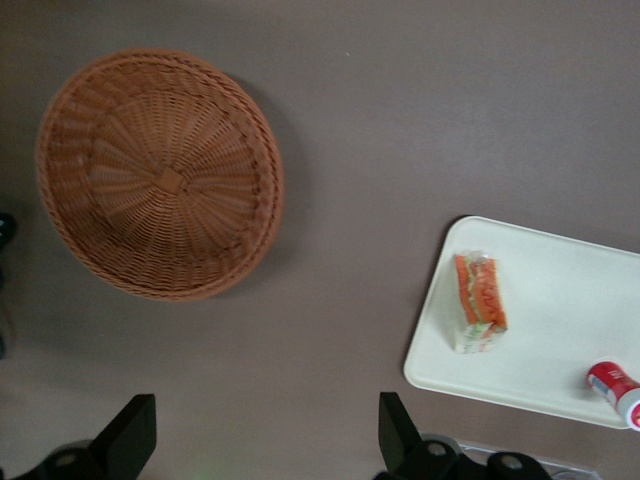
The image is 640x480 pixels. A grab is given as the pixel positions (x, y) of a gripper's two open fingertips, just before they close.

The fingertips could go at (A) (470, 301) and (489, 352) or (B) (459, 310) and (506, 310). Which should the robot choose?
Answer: B

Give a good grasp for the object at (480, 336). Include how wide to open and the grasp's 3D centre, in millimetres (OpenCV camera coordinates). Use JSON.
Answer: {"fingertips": [[445, 322], [515, 322]], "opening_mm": 85, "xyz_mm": [189, 92, 463]}

